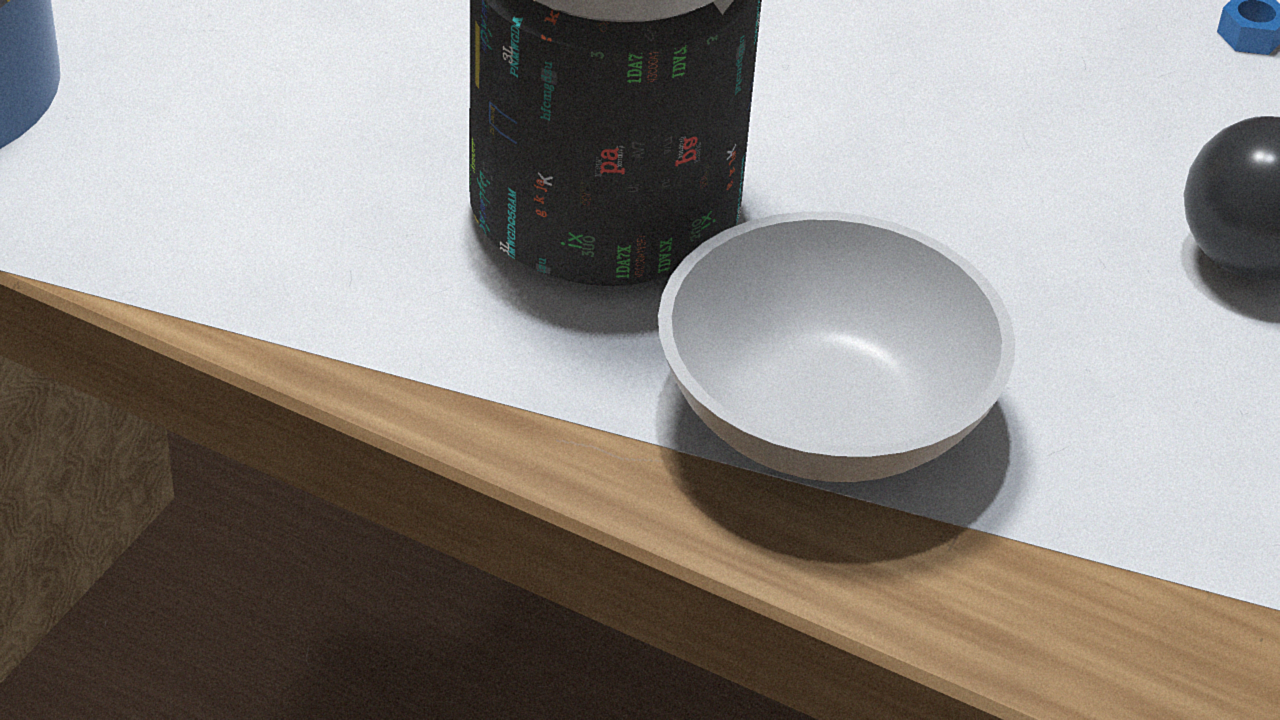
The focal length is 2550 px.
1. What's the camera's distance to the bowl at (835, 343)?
59.7cm.
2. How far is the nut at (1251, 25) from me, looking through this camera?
69.0cm.
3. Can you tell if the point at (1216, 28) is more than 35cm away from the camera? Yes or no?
Yes.
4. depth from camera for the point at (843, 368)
59.1cm.
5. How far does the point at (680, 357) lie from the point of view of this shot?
56.7cm.
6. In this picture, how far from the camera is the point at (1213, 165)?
60.9cm.
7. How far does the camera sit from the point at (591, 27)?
55.8cm.
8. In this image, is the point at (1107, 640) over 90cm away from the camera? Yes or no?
No.
